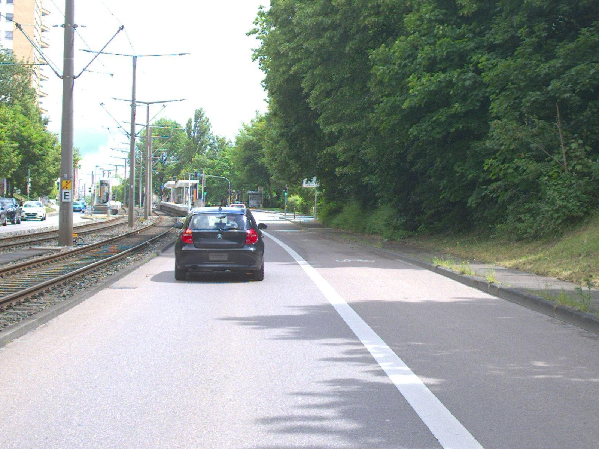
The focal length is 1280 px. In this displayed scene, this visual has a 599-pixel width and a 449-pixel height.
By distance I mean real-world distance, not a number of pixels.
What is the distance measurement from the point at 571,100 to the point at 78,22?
59.5ft

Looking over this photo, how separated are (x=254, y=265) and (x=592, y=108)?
500 inches

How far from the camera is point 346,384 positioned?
11.1 metres

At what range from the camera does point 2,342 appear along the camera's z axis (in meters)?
13.0

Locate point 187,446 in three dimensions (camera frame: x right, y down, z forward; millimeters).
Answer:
(-710, 1398, 8114)

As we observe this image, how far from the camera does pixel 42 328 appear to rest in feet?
49.3

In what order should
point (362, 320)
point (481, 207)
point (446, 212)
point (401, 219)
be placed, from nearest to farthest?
point (362, 320)
point (481, 207)
point (446, 212)
point (401, 219)

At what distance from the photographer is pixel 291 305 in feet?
63.7

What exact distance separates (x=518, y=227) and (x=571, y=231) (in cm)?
323

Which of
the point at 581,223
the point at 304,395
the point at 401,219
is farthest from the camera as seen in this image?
the point at 401,219

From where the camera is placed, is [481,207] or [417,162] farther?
[417,162]

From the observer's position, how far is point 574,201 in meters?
30.6

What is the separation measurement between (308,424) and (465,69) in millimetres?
28929

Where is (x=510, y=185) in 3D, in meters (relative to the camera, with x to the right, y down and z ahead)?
(5.52, -1.01, 33.67)

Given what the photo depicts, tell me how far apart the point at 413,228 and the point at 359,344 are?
1326 inches

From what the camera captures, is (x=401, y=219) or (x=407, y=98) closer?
(x=407, y=98)

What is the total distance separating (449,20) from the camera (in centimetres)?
3785

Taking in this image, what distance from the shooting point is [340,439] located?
27.5ft

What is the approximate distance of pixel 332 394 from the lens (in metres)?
10.3

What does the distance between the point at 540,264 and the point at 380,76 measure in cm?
1850

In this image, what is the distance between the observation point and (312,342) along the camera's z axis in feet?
46.8

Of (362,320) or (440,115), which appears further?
(440,115)

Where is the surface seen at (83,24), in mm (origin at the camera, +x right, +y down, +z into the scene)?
(-7170, -6586, 42506)
